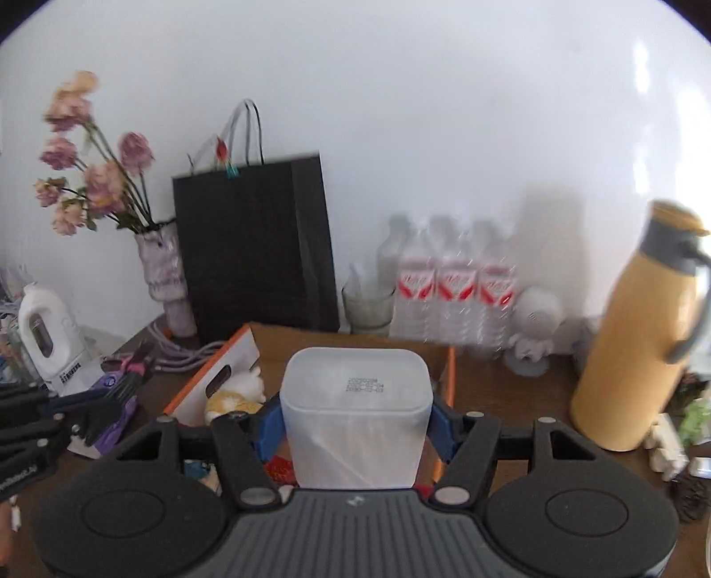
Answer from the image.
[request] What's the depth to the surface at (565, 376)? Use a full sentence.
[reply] The estimated depth of the surface at (565, 376) from the camera is 45.0 centimeters.
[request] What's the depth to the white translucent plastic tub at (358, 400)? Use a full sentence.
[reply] The estimated depth of the white translucent plastic tub at (358, 400) from the camera is 11.1 centimeters.
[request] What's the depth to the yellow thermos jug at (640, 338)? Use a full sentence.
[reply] The estimated depth of the yellow thermos jug at (640, 338) from the camera is 25.8 centimeters.
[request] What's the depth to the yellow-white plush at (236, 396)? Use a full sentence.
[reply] The estimated depth of the yellow-white plush at (236, 396) from the camera is 39.1 centimeters.
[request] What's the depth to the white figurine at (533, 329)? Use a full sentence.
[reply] The estimated depth of the white figurine at (533, 329) from the camera is 43.5 centimeters.
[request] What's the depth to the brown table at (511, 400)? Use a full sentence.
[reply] The estimated depth of the brown table at (511, 400) from the camera is 42.3 centimeters.
